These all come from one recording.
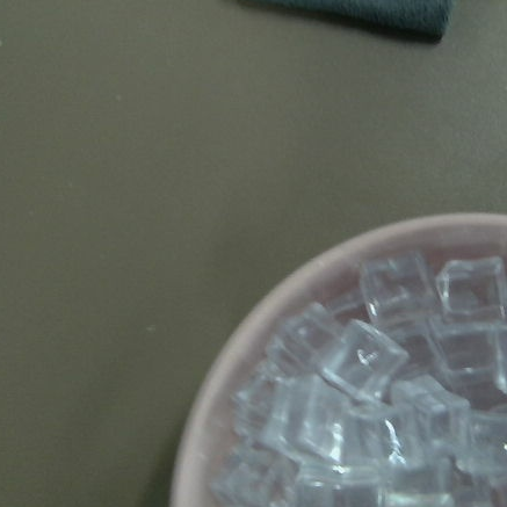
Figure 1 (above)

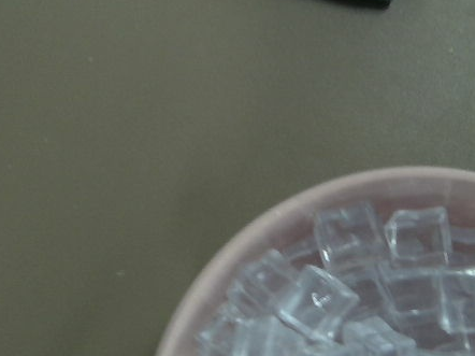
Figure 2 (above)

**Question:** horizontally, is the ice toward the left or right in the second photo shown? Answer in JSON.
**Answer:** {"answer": "right"}

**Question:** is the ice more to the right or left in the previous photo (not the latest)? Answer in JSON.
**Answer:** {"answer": "right"}

